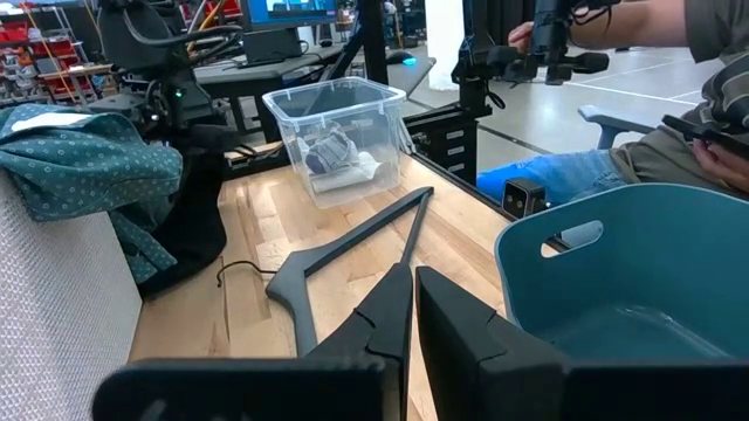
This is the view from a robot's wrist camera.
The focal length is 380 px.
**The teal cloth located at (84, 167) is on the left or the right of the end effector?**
left

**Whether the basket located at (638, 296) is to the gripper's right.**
yes

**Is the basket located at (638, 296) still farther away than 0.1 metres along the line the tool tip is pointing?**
yes

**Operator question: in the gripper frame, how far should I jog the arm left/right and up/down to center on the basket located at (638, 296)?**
right 233 millimetres, then down 138 millimetres

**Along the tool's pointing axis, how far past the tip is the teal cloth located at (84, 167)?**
approx. 163 millimetres

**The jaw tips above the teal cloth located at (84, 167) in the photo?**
no

